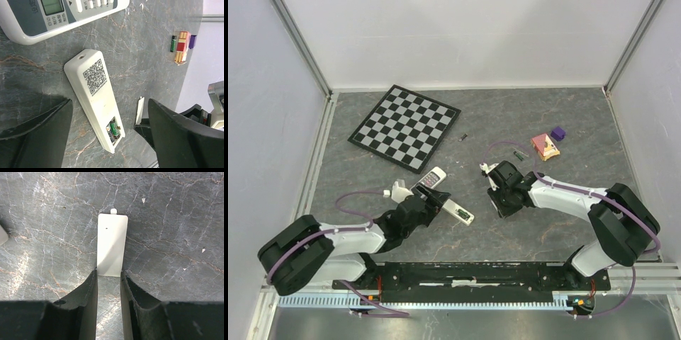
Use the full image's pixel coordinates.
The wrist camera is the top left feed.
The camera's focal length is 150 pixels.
Operator: Tell me: the screen at (53, 6) or the white battery cover at (139, 109), which is nearer the camera?
Robot: The screen
Operator: hey which is further back, the point at (175, 73) or the slim white remote control at (95, 92)
Robot: The point at (175, 73)
Operator: Please determine whether the point at (216, 126) is closer to the camera than the point at (84, 12).
Robot: No
Operator: Find the distance between the point at (214, 85) and the camera. In inches, please. Round it. Spell it out.
Robot: Nine inches
Operator: In this picture, how far from the camera is the point at (108, 97) (inches)? Round it. Spell it out.
Robot: Seven inches
